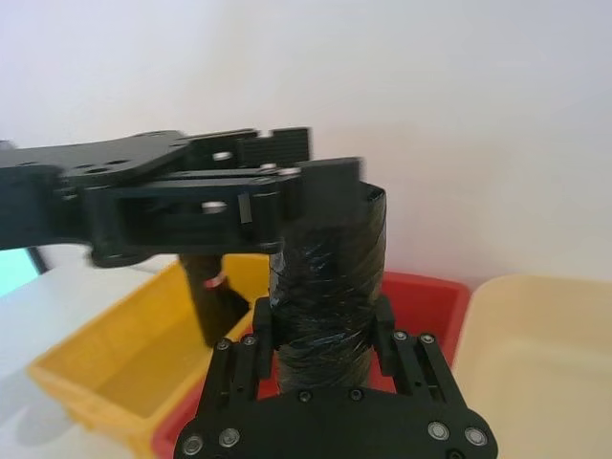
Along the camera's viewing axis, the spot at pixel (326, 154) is 0.387m out.
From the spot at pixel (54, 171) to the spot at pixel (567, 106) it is 0.325m.
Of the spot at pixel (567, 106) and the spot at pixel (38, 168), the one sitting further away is the spot at pixel (567, 106).
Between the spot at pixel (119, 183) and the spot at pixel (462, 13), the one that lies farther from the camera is the spot at pixel (462, 13).
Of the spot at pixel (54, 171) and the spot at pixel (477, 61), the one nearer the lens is the spot at pixel (54, 171).
